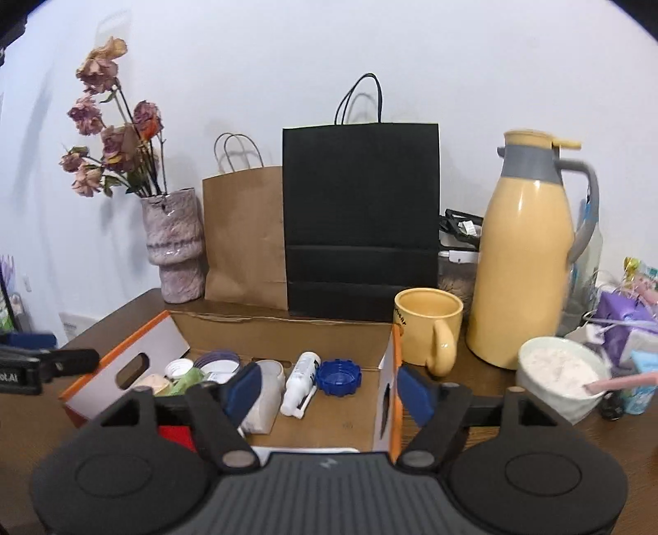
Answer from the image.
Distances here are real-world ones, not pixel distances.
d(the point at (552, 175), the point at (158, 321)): 21.9 inches.
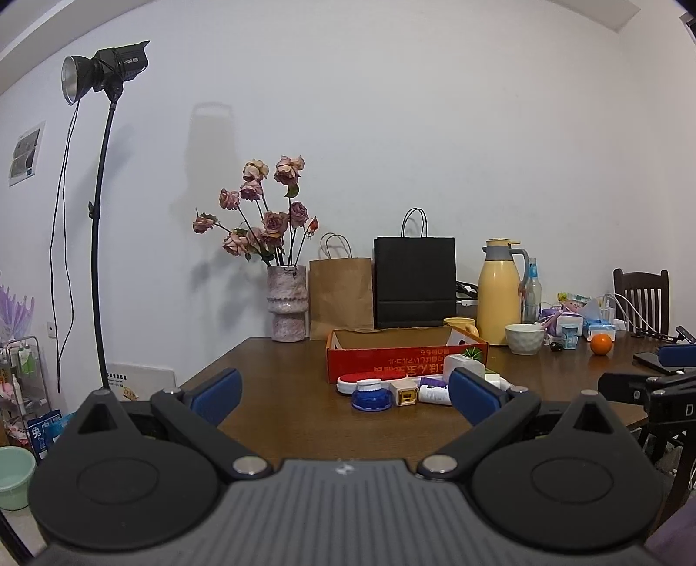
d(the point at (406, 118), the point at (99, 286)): 56.4 inches.
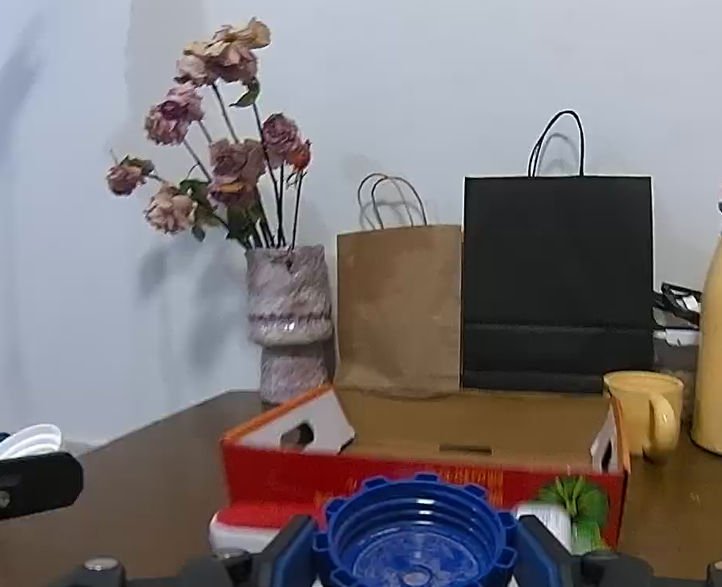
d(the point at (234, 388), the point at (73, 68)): 32.9 inches.
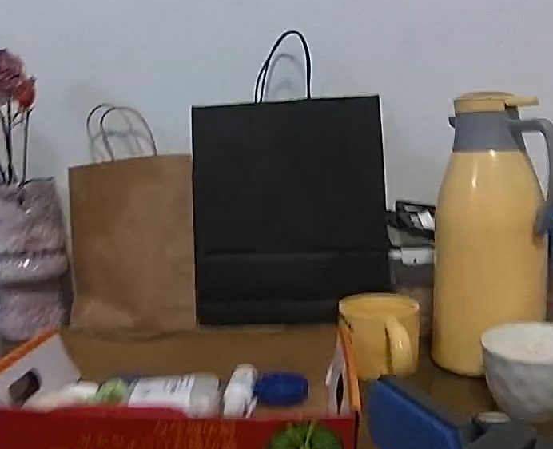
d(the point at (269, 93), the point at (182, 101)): 5.2 inches.
